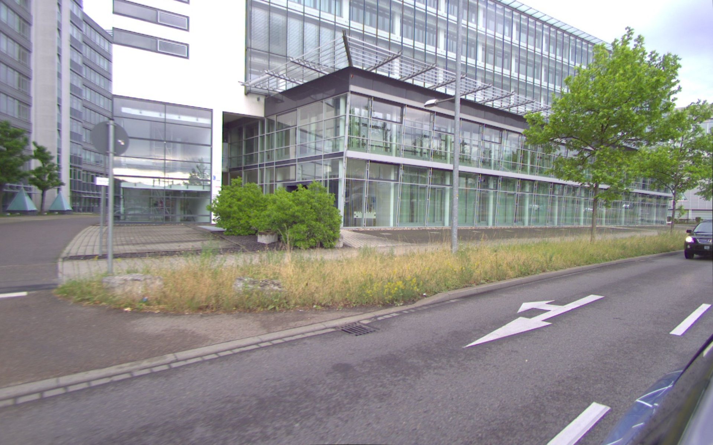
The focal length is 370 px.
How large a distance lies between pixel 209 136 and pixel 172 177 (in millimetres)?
4120

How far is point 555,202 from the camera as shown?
35736 millimetres

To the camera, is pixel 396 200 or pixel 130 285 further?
pixel 396 200

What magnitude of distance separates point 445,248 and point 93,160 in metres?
73.3

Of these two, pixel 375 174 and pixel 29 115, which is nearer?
pixel 375 174

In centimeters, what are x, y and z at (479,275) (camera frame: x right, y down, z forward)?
(301, 129, 865)

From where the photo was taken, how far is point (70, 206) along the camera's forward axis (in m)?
55.4

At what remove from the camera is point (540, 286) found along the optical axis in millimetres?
8586

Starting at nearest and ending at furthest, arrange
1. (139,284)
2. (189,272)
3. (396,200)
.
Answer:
(139,284)
(189,272)
(396,200)

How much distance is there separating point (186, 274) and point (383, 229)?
16.3 meters

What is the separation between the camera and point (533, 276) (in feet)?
31.2

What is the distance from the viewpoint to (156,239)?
14700 mm

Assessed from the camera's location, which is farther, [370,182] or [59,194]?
[59,194]

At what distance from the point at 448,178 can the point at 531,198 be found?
1074cm

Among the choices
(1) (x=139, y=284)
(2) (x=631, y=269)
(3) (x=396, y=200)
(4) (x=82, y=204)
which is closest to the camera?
(1) (x=139, y=284)

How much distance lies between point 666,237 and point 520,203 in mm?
11840

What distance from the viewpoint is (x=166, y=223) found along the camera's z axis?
2386cm

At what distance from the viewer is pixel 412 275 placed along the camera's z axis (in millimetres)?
7563

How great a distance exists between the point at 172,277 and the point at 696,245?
19.6 metres

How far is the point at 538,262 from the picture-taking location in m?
10.3

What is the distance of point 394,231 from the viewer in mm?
21394

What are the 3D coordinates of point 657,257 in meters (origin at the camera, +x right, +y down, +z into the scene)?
(12.75, 1.58, 15.36)

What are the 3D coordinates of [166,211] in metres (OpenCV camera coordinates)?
(-12.00, -0.44, 23.88)
